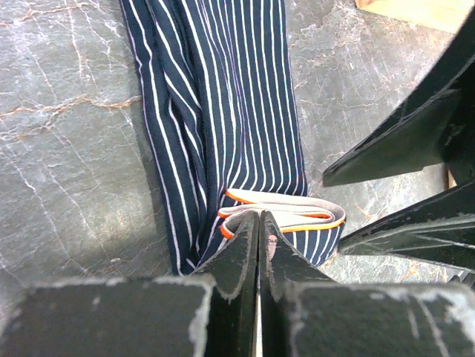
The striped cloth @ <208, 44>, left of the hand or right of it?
For alignment with the striped cloth @ <208, 44>, the direction of travel is left.
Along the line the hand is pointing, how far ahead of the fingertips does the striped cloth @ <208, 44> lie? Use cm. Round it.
The axial distance from the jaws to the striped cloth @ <208, 44> is 7 centimeters.
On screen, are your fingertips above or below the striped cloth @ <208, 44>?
The fingertips appear below the striped cloth @ <208, 44> in the photo.
